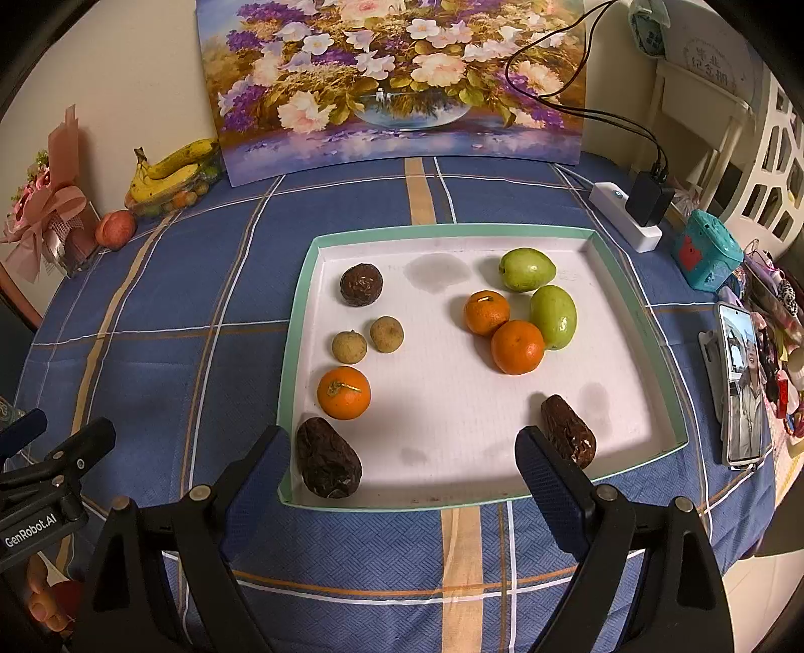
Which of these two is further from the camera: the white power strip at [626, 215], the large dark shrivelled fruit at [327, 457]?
white power strip
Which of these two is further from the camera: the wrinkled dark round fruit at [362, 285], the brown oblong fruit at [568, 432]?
wrinkled dark round fruit
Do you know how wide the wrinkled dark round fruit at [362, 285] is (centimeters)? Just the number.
4
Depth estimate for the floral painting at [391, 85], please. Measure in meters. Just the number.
0.32
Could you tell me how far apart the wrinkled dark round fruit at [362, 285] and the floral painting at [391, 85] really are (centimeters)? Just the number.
33
